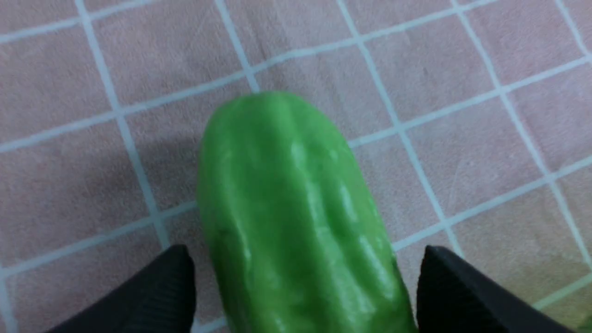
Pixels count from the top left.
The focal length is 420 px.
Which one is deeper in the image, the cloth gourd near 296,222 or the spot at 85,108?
spot at 85,108
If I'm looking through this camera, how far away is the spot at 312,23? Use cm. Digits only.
17.8
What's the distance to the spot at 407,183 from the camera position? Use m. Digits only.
0.172
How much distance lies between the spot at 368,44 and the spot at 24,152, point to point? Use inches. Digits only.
5.5
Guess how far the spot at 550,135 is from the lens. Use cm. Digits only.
18.8
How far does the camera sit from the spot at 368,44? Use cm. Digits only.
18.1
